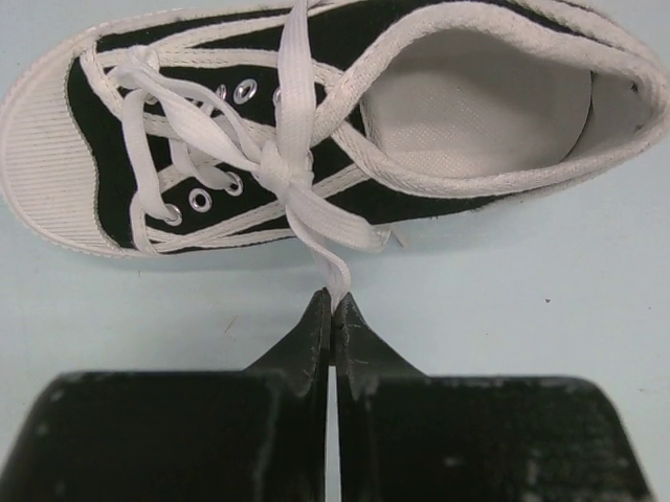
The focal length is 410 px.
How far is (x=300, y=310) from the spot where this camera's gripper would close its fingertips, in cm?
5.9

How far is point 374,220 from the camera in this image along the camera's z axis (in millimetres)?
131

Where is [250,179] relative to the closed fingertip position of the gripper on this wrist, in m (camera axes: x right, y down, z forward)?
(-0.027, -0.042, -0.016)

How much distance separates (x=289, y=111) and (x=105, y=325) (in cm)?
17.6

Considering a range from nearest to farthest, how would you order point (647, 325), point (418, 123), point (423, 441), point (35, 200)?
point (423, 441), point (418, 123), point (35, 200), point (647, 325)

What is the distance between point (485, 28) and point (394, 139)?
0.133ft

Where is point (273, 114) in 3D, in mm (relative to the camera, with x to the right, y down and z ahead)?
(-19, -40, 117)

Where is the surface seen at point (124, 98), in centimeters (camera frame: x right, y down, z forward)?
(-6.9, -5.0, 13.0)

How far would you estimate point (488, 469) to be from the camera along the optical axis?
0.030 m

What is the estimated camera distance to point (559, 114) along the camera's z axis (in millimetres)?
127

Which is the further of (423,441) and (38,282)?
(38,282)

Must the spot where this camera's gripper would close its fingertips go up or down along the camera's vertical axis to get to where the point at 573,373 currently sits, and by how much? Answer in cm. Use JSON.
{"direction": "down", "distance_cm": 3.9}

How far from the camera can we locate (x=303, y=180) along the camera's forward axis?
0.115 m

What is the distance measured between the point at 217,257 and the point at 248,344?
47 mm

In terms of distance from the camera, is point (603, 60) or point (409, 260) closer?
point (603, 60)

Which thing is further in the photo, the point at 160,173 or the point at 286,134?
the point at 160,173

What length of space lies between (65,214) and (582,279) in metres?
0.227

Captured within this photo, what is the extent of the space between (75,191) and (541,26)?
0.168m

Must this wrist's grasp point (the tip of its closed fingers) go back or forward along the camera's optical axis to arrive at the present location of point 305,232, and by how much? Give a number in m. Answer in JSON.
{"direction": "back", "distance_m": 0.023}

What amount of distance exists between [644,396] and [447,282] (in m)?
0.107

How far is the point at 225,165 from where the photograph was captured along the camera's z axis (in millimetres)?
132

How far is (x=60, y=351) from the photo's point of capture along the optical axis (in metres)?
0.222

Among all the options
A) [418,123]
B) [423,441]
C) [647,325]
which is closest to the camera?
[423,441]

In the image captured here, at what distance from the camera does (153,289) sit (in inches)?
8.38

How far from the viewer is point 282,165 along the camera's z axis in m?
0.113

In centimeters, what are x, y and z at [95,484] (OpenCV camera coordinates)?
(-1.8, 1.7, 2.9)

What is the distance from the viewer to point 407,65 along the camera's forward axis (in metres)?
0.127
